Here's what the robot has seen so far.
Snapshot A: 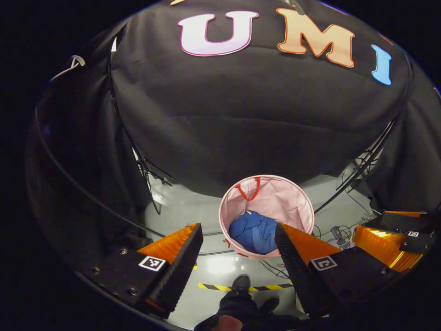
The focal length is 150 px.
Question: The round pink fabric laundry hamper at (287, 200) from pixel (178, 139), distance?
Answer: Approximately 61.5 centimeters.

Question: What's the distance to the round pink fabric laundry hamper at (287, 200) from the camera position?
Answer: Approximately 62.1 centimeters.

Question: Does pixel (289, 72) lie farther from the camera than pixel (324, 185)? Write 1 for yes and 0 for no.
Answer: 0

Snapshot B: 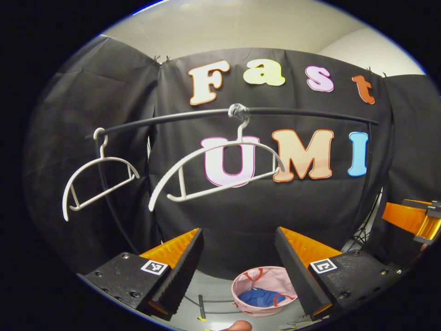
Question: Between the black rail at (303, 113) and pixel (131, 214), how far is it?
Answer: Approximately 94.9 centimeters.

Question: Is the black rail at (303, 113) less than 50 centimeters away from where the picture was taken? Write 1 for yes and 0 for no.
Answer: 1

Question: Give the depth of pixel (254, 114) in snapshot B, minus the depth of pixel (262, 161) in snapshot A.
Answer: -44.3 centimeters.

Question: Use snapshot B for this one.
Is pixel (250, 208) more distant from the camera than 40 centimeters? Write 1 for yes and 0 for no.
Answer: 1

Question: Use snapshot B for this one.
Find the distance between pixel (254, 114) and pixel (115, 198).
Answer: Approximately 76.7 centimeters.

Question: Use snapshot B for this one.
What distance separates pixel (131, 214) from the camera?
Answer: Approximately 70.0 centimeters.

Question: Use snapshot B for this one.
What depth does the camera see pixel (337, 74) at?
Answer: Approximately 53.6 centimeters.

